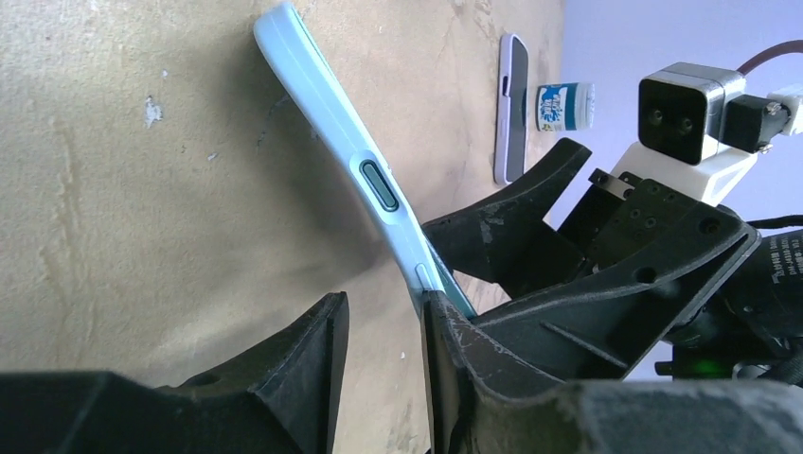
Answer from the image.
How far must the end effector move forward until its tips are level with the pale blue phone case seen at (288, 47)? Approximately 1.8 centimeters.
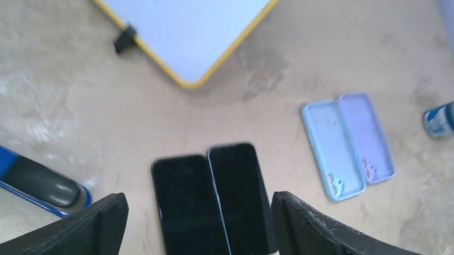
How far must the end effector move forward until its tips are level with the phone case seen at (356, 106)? Approximately 30.4 centimeters.
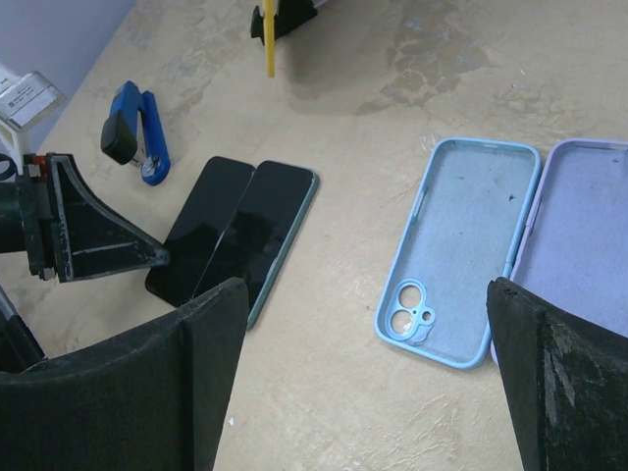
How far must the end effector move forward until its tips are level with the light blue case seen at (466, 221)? Approximately 11.0 centimeters.
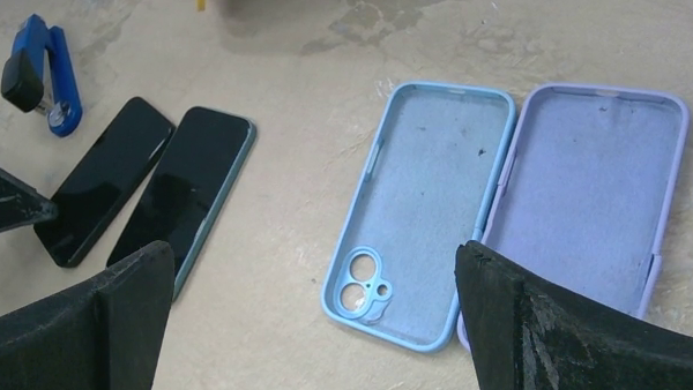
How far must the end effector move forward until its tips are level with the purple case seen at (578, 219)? Approximately 6.5 centimeters.
